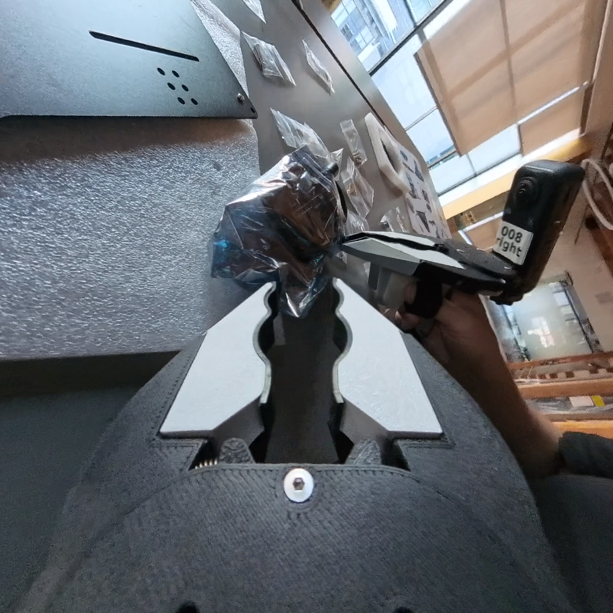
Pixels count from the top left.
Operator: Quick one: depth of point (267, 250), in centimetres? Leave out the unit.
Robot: 14.4
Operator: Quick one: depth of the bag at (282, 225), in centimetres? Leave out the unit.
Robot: 14.3
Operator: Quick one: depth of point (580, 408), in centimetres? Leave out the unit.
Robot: 416.3
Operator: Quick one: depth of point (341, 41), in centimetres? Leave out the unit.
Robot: 52.9
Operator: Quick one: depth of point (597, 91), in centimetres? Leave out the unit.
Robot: 370.7
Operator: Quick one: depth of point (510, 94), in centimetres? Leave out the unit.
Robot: 374.8
